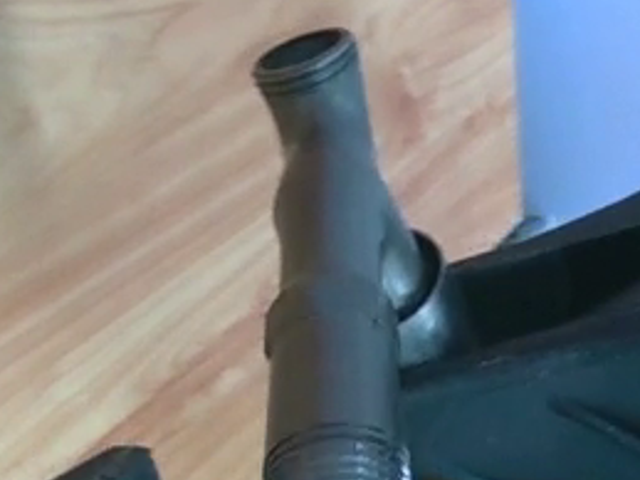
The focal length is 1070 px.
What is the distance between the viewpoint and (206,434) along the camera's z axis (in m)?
0.39

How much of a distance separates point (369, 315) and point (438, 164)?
0.41m

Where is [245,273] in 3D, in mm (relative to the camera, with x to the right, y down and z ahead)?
(-26, 13, 403)

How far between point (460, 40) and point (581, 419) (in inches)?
15.97

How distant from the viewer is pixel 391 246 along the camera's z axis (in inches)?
7.05

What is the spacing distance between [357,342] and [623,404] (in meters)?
0.07

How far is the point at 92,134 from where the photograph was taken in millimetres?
326

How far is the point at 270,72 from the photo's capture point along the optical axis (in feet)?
0.62

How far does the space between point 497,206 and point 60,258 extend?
375mm

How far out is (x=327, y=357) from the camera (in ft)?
0.47

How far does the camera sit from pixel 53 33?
0.31 m

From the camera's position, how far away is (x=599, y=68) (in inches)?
26.76

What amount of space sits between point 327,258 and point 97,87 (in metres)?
0.18

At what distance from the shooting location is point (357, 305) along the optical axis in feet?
0.50

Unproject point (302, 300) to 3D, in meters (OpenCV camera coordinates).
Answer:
(-0.002, 0.009, 0.154)

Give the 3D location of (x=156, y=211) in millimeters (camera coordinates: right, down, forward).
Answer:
(-52, -8, 355)

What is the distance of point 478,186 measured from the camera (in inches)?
24.13
